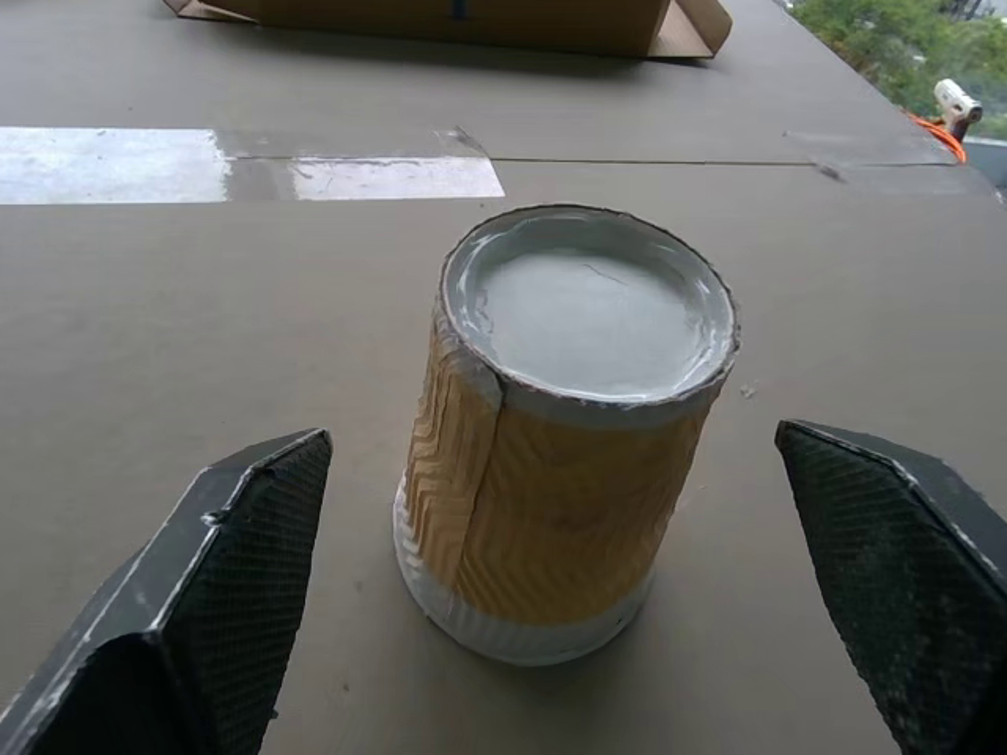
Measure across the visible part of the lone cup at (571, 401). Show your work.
Actual span ≈ 10.2 cm
Edges: (518, 665), (610, 210)
Span in the image = √((610 - 518)² + (665 - 210)²) = 464 px
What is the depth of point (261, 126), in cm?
29.1
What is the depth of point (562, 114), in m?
0.333
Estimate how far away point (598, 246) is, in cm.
12.3
